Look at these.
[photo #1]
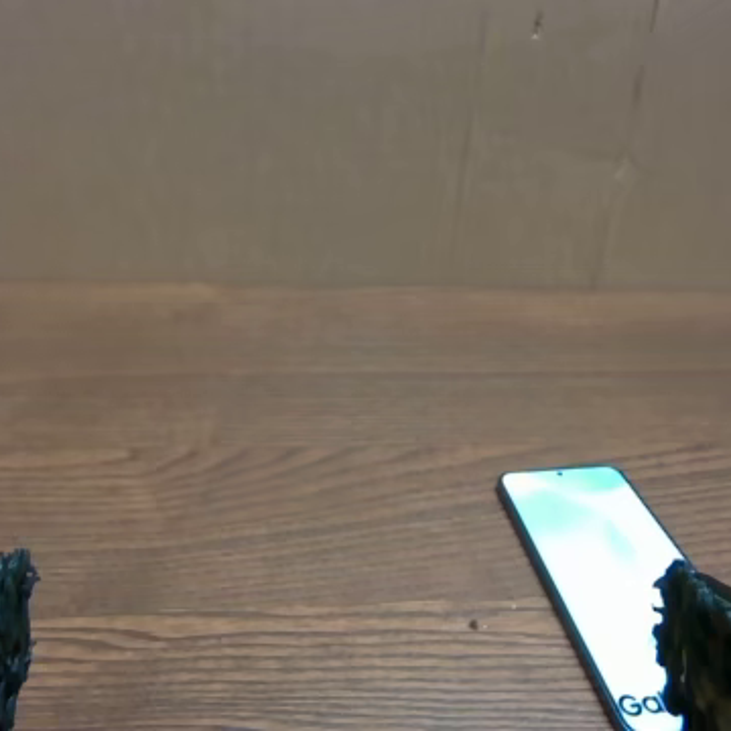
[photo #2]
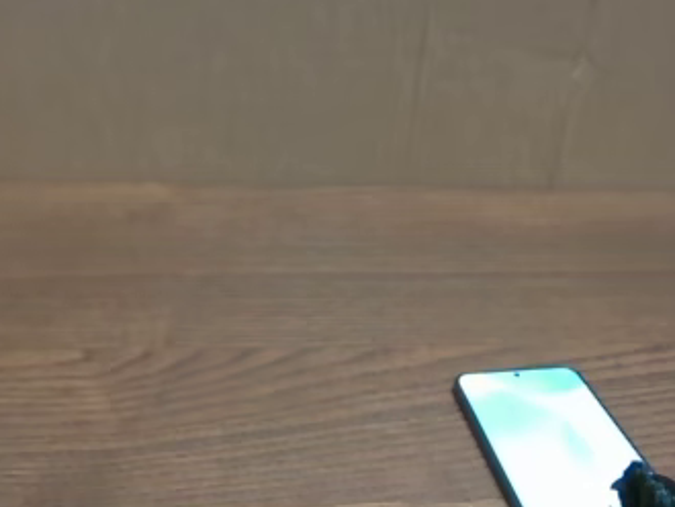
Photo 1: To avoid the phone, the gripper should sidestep left.
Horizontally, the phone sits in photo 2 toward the right.
